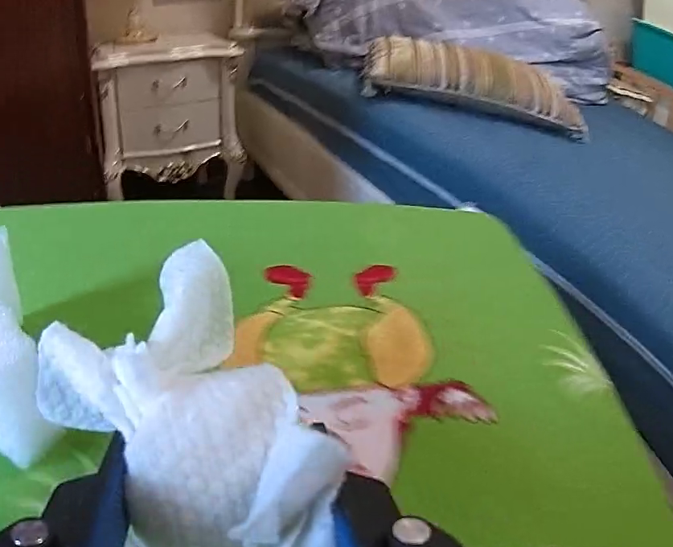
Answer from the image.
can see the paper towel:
yes
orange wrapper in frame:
no
